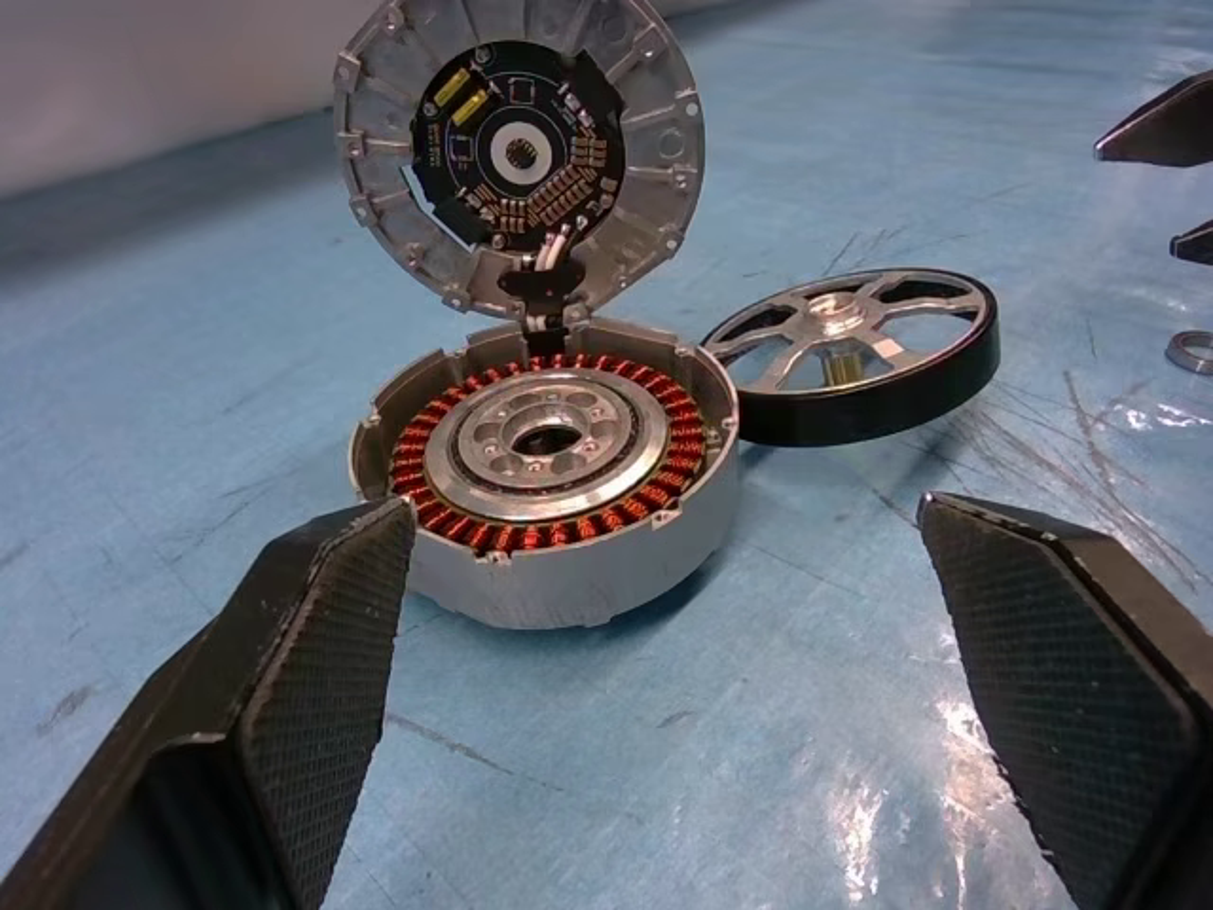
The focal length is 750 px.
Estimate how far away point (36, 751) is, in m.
0.16
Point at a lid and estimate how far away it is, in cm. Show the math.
Location: (520, 137)
Edge pixels: (343, 159), (702, 159)
Apparent size = 702 - 343 = 359 px
True size ≈ 8.4 cm
Depth = focal length × true size / apparent size = 750 × 8.4 / 359 = 17.5 cm
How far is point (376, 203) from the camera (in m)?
0.18
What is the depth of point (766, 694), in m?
0.16
